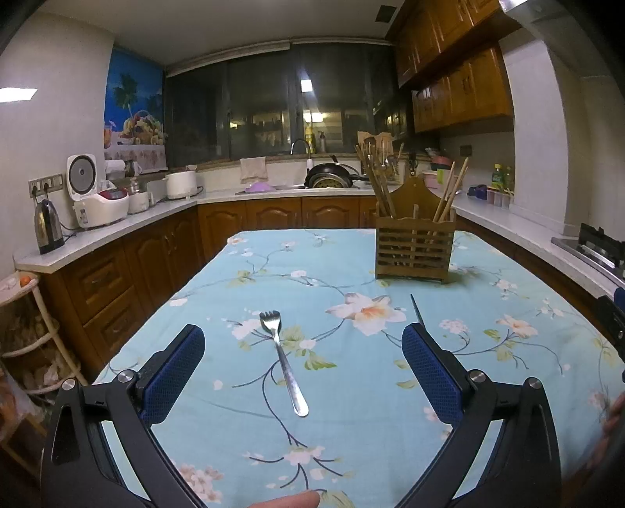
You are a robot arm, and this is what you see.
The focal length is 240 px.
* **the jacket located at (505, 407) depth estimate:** Jacket not found
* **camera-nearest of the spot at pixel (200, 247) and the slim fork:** The slim fork
